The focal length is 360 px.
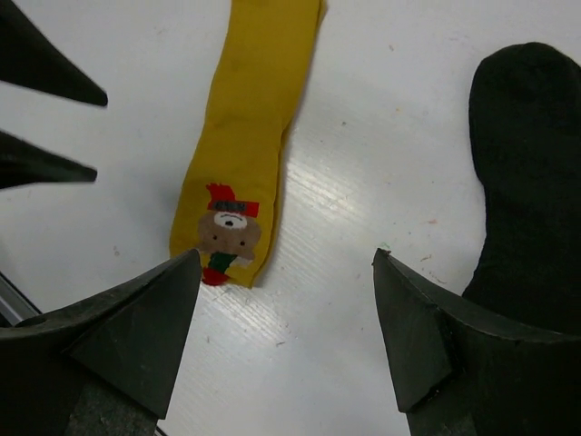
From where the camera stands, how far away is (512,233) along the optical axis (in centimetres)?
24.4

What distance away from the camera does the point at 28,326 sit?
76mm

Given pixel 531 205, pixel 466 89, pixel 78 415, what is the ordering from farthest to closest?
1. pixel 466 89
2. pixel 531 205
3. pixel 78 415

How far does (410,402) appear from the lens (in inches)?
3.96

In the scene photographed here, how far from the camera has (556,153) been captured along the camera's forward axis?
0.816 ft

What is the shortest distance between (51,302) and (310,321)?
23.2cm

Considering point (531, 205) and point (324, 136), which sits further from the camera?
point (324, 136)

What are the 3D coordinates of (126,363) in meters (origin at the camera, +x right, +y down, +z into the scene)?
(-0.043, 0.037, 0.088)

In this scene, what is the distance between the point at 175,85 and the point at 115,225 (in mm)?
138

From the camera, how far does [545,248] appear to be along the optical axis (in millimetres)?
238

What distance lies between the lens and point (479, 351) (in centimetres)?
6.1

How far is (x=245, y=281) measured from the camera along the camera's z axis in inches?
10.36

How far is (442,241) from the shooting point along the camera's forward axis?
0.259 m

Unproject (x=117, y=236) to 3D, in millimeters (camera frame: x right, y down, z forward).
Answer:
(-158, 18, 311)

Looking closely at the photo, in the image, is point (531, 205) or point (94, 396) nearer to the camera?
point (94, 396)

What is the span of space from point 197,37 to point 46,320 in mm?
320

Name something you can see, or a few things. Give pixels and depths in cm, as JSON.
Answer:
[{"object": "black sock", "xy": [526, 154], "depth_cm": 25.2}]

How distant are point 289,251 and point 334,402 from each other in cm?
11.4
